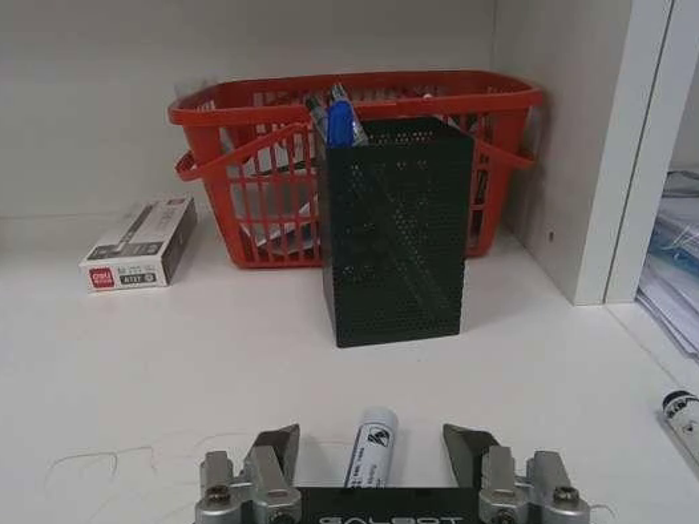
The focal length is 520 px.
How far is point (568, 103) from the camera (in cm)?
31.7
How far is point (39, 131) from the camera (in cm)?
48.5
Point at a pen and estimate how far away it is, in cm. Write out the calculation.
Location: (368, 446)
Edges: (353, 444), (392, 454)
Size in the image = sqrt((392 - 353)^2 + (454 - 444)^2) = 40 px
True size: about 1.6 cm
Distance from the camera = focal length * true size / size in the image = 520 * 1.6 / 40 = 20.8 cm
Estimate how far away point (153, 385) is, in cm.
27.4
